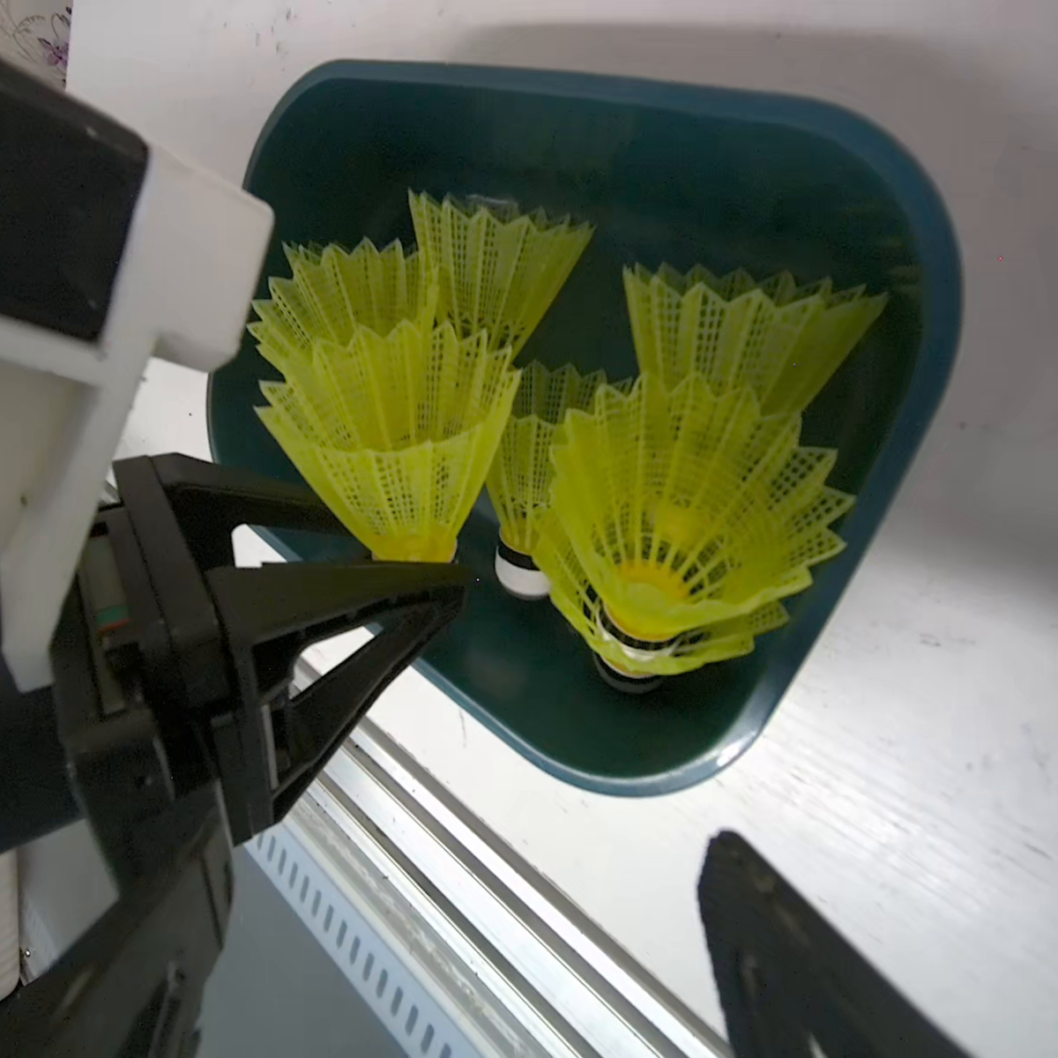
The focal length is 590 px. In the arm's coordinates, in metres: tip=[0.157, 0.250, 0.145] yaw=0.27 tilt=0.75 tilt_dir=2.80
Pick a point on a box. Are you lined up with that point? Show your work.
Box: pixel (651, 101)
Where the gripper would land if it went straight down: (690, 664)
Offset right in the picture ≈ 0.005 m (measured parallel to the ground, though from here the point appears left of the landing spot)
Offset up in the picture ≈ 0.142 m
Picture right, in the arm's axes = (cos(yaw), sin(yaw)) = (cos(0.27), sin(0.27)) = (0.964, 0.267)
Picture up, in the arm's axes = (-sin(yaw), cos(yaw)) = (-0.267, 0.964)
Move = offset right · picture right + offset up · picture up = 0.005 · (0.964, 0.267) + 0.142 · (-0.267, 0.964) = (-0.033, 0.138) m
Target = tip + move = (0.157, 0.250) + (-0.033, 0.138) = (0.124, 0.388) m
Distance to move = √((-0.033)² + 0.138²) = 0.142 m
Lined up (within 0.02 m)? 0.142 ≥ 0.02, so no
